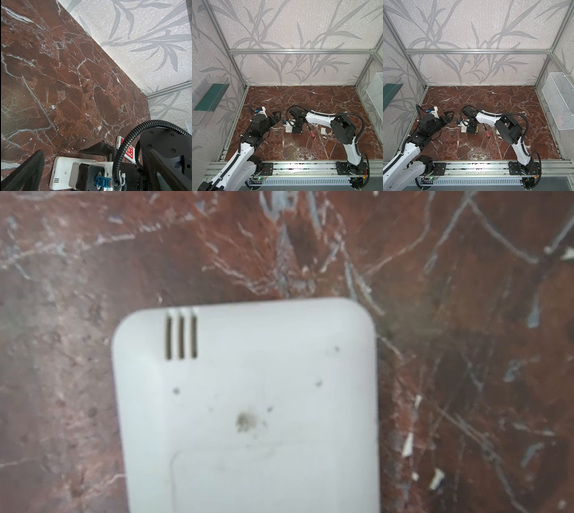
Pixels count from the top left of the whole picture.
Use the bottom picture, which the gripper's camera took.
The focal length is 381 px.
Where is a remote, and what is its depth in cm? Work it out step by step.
Pixel: (250, 435)
Edge pixels: (128, 505), (379, 498)
Size in pixels = sqrt((379 - 128)^2 + (505 - 498)^2) = 251 px
Real size: about 5.3 cm
Distance = focal length * real size / size in pixels = 381 * 5.3 / 251 = 8.0 cm
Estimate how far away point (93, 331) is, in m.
0.091
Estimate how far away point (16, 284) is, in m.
0.089
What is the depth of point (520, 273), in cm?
9.2
